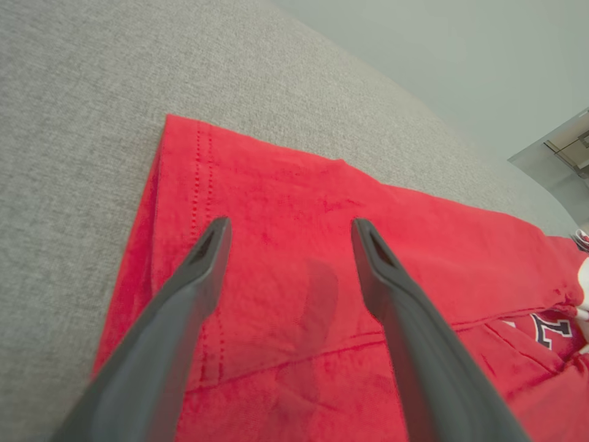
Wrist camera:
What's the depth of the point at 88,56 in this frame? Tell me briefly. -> It's roughly 11.7 cm from the lens.
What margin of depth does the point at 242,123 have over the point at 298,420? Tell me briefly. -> Roughly 4.8 cm.
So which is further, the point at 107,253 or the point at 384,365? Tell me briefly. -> The point at 384,365, it's more distant.
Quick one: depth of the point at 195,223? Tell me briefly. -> Maybe 10.2 cm.
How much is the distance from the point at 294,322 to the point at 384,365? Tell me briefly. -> It's about 4.5 cm.
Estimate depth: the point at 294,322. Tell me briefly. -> Depth: 10.6 cm.
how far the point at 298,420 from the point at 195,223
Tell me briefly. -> approx 7.3 cm
